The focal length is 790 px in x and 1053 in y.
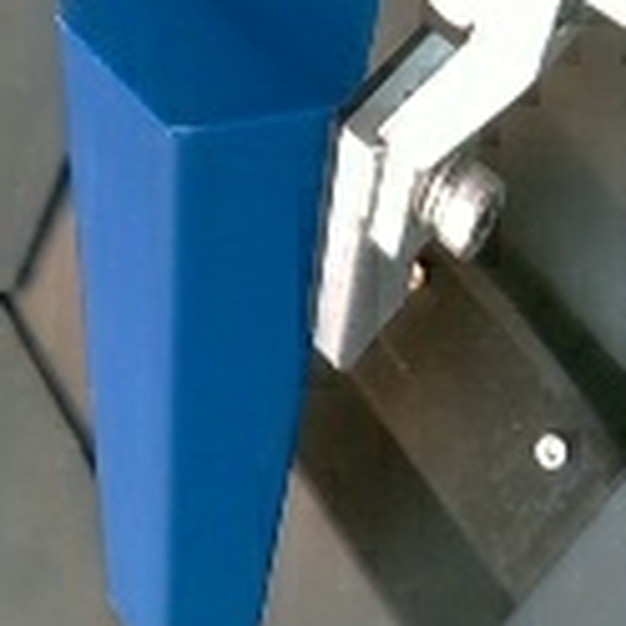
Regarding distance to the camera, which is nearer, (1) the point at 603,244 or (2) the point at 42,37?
(1) the point at 603,244

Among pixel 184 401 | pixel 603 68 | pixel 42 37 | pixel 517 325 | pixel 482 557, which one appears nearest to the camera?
pixel 184 401

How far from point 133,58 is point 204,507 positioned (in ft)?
0.244

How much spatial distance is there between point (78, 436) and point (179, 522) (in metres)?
0.322

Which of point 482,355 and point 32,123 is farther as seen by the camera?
point 32,123

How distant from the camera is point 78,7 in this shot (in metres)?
0.112

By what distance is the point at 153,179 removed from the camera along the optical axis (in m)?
0.108

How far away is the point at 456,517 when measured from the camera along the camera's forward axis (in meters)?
0.334

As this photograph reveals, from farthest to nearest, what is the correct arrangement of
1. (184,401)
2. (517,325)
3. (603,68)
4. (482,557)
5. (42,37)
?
(42,37)
(482,557)
(603,68)
(517,325)
(184,401)

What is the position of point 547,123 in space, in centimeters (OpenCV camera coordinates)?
(8.8, -5.4, 31.7)

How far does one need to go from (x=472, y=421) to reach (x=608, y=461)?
89 millimetres

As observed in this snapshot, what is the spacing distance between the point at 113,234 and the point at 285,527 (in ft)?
0.913

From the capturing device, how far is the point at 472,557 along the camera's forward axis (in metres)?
0.329

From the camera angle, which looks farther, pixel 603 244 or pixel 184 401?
pixel 603 244

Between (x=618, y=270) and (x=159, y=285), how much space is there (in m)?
0.231

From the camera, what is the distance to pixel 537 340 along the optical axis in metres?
0.264

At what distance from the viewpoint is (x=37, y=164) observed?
1.451 ft

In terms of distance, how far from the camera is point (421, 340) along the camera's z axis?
338 mm

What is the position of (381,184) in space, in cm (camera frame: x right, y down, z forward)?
(0.9, -1.3, 10.8)

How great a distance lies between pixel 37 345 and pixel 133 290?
0.376 m

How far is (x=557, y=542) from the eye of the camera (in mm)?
314

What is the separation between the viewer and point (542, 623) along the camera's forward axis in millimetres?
325

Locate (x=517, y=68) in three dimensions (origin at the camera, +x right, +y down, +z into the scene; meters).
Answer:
(0.023, -0.021, 0.094)
